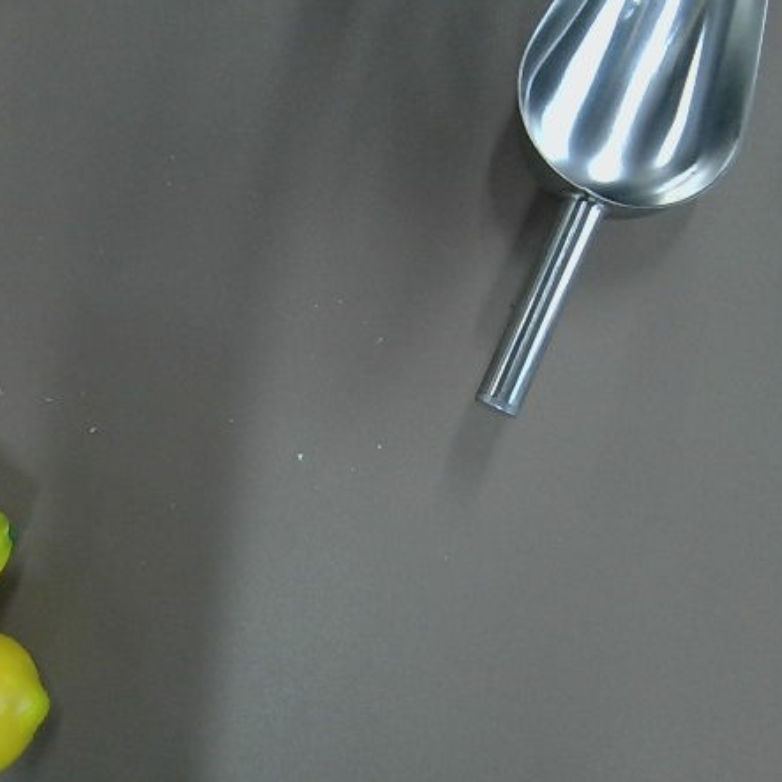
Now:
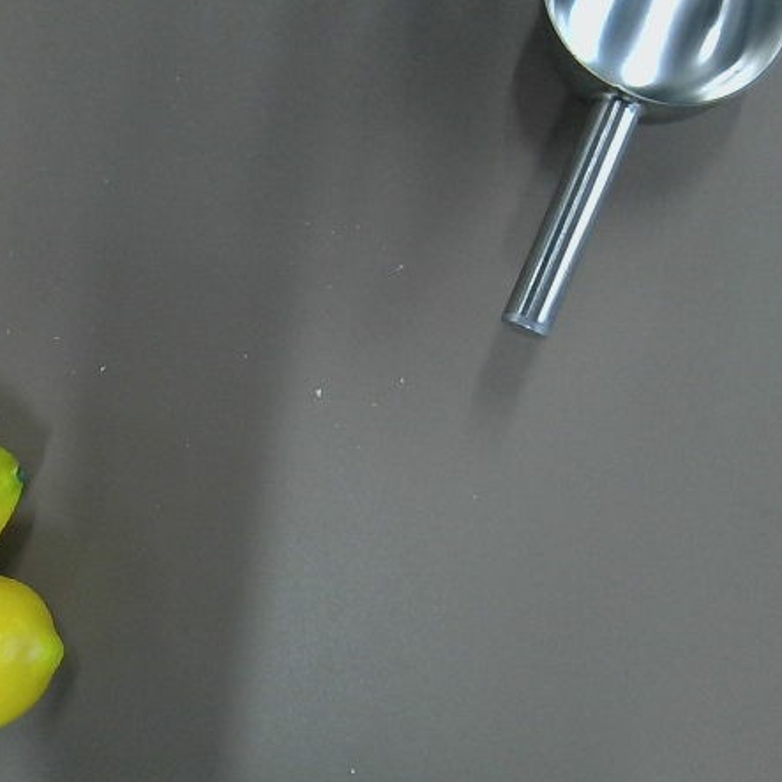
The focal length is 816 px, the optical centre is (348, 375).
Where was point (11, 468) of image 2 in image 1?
[3, 528]
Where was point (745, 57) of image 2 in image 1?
[699, 163]
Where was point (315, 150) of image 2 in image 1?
[301, 229]
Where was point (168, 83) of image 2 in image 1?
[163, 161]
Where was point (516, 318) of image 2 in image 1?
[488, 399]
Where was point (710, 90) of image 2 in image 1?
[667, 191]
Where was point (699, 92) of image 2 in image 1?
[658, 192]
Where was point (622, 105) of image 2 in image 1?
[588, 204]
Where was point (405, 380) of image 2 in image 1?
[382, 446]
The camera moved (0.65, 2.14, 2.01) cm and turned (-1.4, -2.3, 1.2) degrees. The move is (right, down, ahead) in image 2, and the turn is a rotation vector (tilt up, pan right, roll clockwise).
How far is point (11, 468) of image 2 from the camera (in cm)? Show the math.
Same point in image 1: (3, 528)
Lens distortion: small
With the camera's turn undone = (3, 528) rotated by (1.4, 2.3, -1.2) degrees = (45, 512)
Disparity in y = 512 - 468 = 44 px
Pixels from centre = 512 - 375 = 137 px
Depth = (focal length · move down - pixels from centre · move ahead) / disparity = (816 · 2.14 - 137 · 2.01) / 44 = (1746.24 - 275.37) / 44 = 1470.87 / 44 = 33.4 cm
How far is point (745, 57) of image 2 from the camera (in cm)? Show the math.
Same point in image 1: (699, 163)
Lens distortion: small
With the camera's turn undone = (699, 163) rotated by (1.4, 2.3, -1.2) degrees = (736, 130)
Disparity in y = 130 - 57 = 73 px
Pixels from centre = 130 - 375 = -245 px
Depth = (focal length · move down - pixels from centre · move ahead) / disparity = (816 · 2.14 - (-245) · 2.01) / 73 = (1746.24 - (-492.45)) / 73 = 2238.69 / 73 = 30.7 cm
